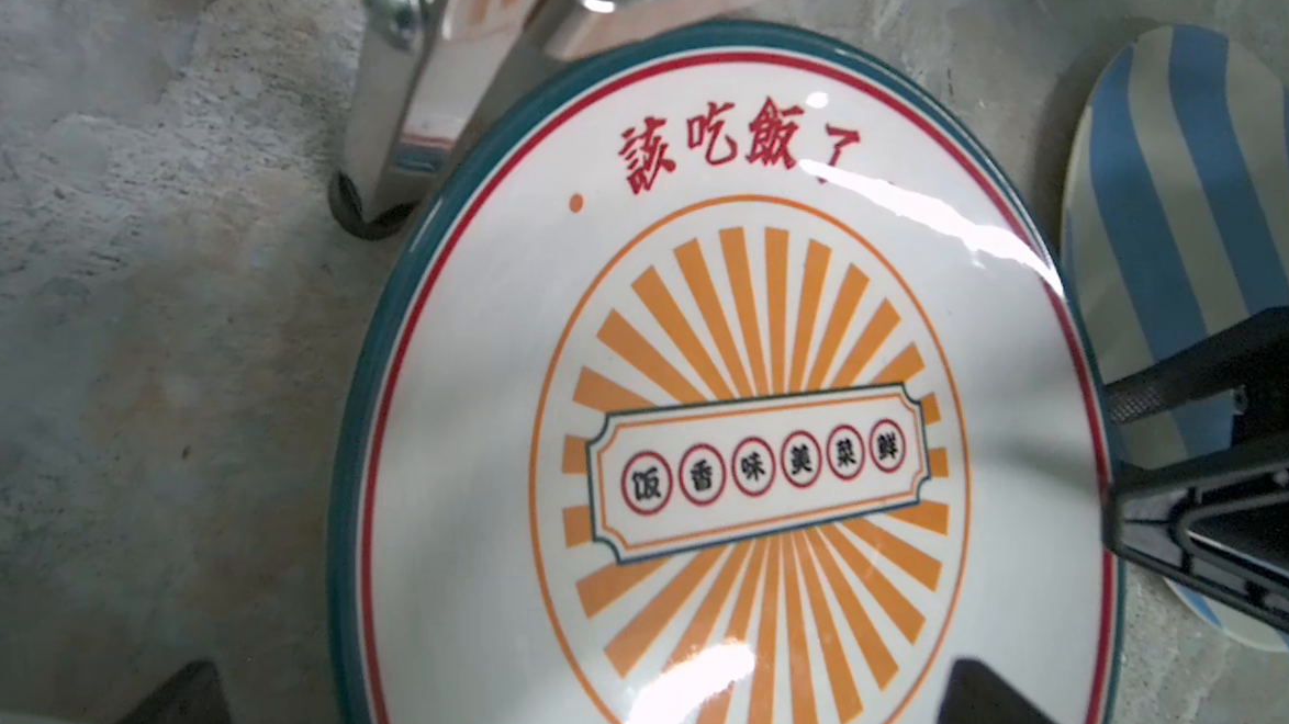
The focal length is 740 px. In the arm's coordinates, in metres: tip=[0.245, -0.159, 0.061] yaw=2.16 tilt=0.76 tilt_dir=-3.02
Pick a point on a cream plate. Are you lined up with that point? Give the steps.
Cream plate: at (725, 454)
Going straight down, the gripper lands at: (482, 618)
Error right in the image ~ 0.058 m
Error up in the image ~ 0.026 m
Image right, in the arm's axes = (cos(yaw), sin(yaw)) = (cos(2.16), sin(2.16)) = (-0.556, 0.831)
Image up, in the arm's axes = (-sin(yaw), cos(yaw)) = (-0.831, -0.556)
Move = error right * image right + error up * image up = 0.058 * (-0.556, 0.831) + 0.026 * (-0.831, -0.556) = (-0.054, 0.034) m
Goal = tip + move = (0.245, -0.159) + (-0.054, 0.034) = (0.191, -0.125) m
Distance to move = sqrt((-0.054)**2 + 0.034**2) = 0.064 m
Lined up (within 0.02 m)? 0.064 >= 0.02, so no
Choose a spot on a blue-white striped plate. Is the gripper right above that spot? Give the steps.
Blue-white striped plate: at (1208, 203)
Going straight down, the gripper lands at: (482, 618)
Error right in the image ~ 0.284 m
Error up in the image ~ 0.107 m
Image right, in the arm's axes = (cos(yaw), sin(yaw)) = (cos(2.16), sin(2.16)) = (-0.556, 0.831)
Image up, in the arm's axes = (-sin(yaw), cos(yaw)) = (-0.831, -0.556)
Move = error right * image right + error up * image up = 0.284 * (-0.556, 0.831) + 0.107 * (-0.831, -0.556) = (-0.247, 0.177) m
Goal = tip + move = (0.245, -0.159) + (-0.247, 0.177) = (-0.002, 0.018) m
Distance to move = sqrt((-0.247)**2 + 0.177**2) = 0.304 m
Lined up (within 0.02 m)? 0.304 >= 0.02, so no
